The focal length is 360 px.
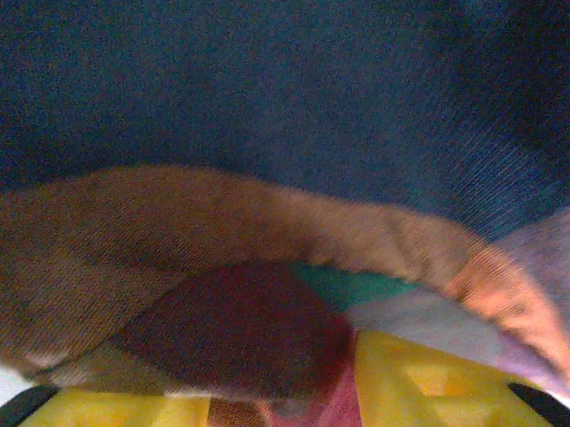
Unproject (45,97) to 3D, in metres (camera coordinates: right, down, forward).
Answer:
(-0.041, -0.020, 0.060)

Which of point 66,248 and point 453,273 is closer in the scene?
point 66,248

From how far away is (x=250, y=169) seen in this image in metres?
0.076

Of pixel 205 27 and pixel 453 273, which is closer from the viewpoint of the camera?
pixel 205 27

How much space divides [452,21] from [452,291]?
0.205 ft

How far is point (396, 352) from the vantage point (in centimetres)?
7.6

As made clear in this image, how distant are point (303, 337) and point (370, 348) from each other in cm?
1.5

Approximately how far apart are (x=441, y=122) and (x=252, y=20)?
4.5cm

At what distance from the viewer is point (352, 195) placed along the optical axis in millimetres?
82

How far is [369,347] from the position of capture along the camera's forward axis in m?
0.081

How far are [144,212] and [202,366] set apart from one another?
0.112ft

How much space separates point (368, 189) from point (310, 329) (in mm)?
36

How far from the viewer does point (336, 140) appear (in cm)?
7.7

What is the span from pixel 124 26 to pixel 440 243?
8.1 centimetres

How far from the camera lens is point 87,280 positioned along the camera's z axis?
69mm

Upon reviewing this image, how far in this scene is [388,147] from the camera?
79 millimetres

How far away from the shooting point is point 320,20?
2.70 inches

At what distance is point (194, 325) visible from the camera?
0.075 meters

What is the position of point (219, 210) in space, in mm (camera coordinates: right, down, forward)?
(-14, -1, 76)

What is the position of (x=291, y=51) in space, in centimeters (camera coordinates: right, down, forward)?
(0.1, -3.2, 7.0)
